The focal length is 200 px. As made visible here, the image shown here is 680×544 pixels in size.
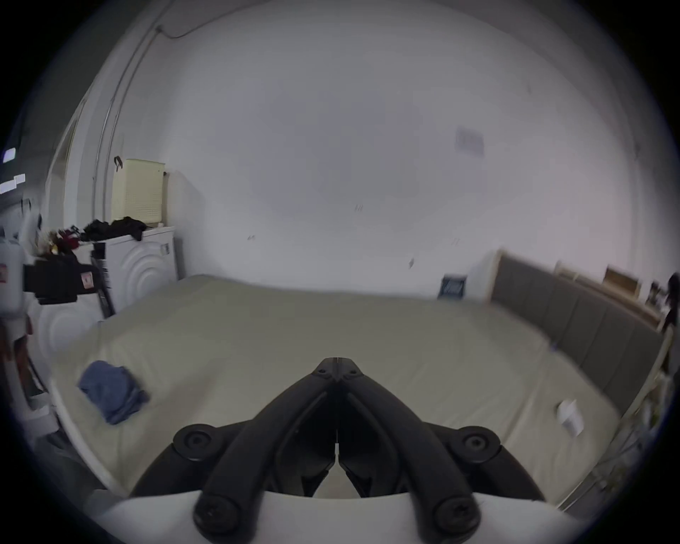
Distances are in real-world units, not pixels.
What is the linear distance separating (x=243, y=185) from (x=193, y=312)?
80.1 cm

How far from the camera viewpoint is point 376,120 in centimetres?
93.4

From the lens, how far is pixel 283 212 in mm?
1105

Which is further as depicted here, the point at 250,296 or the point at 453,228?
the point at 453,228

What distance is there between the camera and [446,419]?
1.159ft

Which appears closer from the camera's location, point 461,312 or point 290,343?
point 290,343

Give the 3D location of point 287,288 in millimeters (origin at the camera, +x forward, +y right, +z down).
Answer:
(1201, -322, 98)

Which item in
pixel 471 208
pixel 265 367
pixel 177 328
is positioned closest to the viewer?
pixel 265 367

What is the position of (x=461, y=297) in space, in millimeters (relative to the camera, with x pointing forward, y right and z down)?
(1162, 793, 163)

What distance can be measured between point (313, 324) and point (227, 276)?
2.680 feet

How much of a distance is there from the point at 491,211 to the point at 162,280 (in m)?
2.171

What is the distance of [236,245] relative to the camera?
1168 mm

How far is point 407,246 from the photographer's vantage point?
1109 mm

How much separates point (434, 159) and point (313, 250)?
89.5 centimetres

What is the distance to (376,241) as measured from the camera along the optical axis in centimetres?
111.3

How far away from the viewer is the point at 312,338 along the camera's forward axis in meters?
0.675

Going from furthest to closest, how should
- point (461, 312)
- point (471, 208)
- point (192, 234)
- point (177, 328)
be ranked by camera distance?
point (192, 234)
point (471, 208)
point (461, 312)
point (177, 328)

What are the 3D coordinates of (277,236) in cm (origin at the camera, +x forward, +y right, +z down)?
(114.0, -36.8, -21.0)

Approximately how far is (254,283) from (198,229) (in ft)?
1.893

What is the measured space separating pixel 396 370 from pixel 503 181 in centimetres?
133.9

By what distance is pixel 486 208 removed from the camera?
39.84 inches

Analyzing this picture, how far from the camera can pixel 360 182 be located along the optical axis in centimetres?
103.9

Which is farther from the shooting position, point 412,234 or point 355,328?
point 412,234
